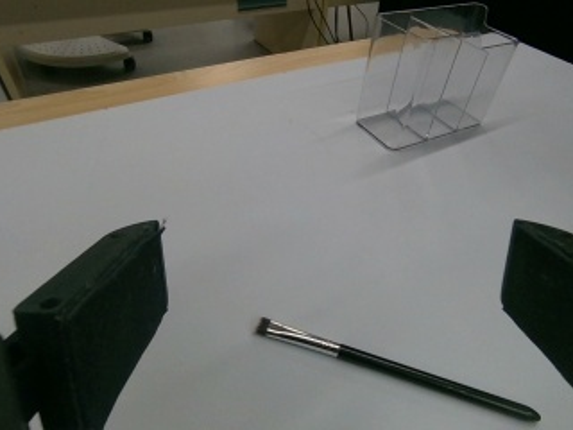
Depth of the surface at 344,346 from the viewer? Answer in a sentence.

The surface at 344,346 sits 209 mm from the camera.

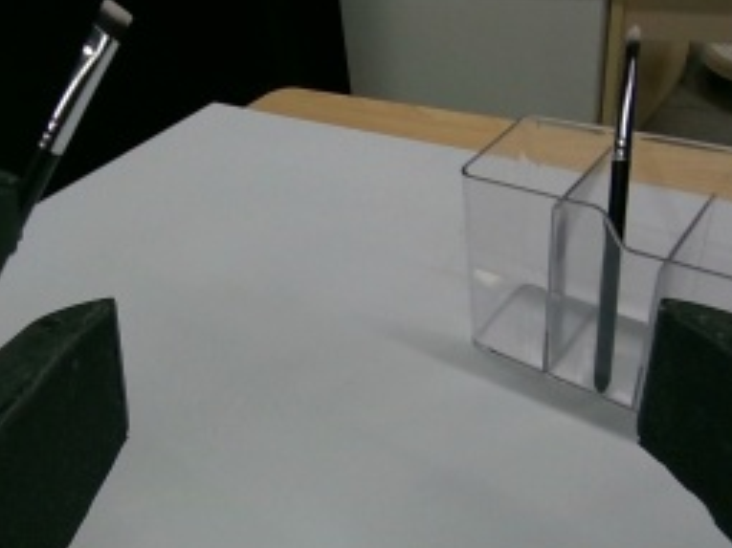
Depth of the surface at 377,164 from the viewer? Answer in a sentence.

The surface at 377,164 sits 492 mm from the camera.

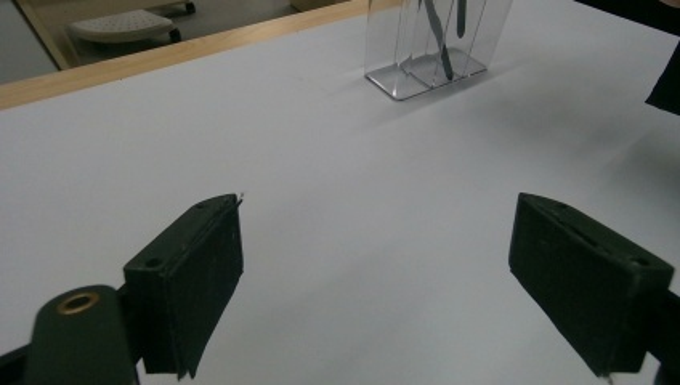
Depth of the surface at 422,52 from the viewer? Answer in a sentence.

The surface at 422,52 sits 296 mm from the camera.

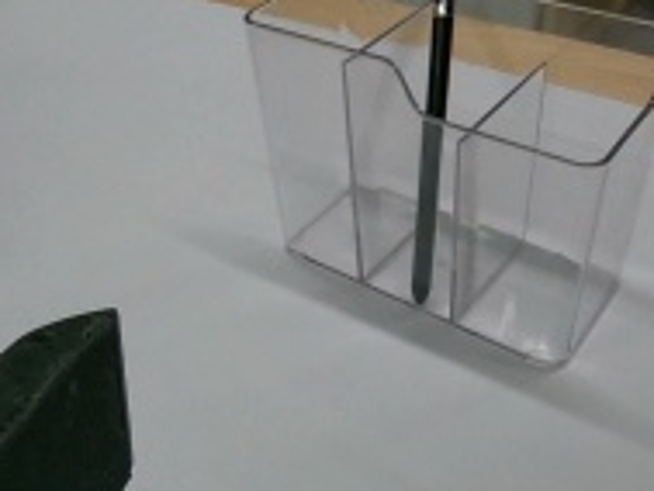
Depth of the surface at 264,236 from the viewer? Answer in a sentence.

The surface at 264,236 sits 326 mm from the camera.

